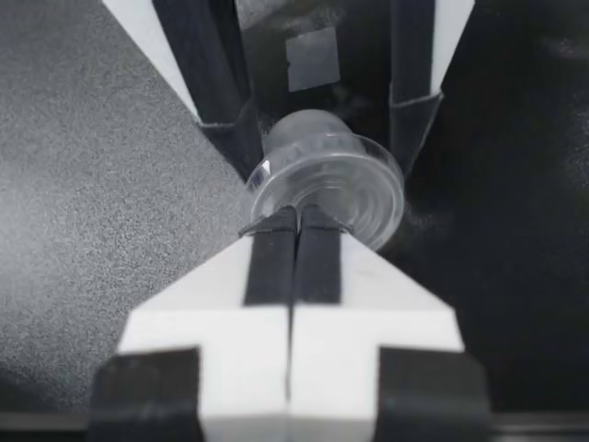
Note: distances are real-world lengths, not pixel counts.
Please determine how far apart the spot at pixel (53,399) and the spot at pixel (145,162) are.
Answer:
About 93 mm.
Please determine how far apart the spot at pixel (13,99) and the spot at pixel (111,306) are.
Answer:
About 110 mm.
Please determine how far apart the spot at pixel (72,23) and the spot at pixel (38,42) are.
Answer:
About 19 mm.
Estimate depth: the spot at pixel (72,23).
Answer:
Around 254 mm.
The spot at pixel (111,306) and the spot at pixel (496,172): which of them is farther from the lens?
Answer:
The spot at pixel (111,306), it's more distant.
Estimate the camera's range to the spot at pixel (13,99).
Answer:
Looks like 256 mm.
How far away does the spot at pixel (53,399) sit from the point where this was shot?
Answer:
About 213 mm.
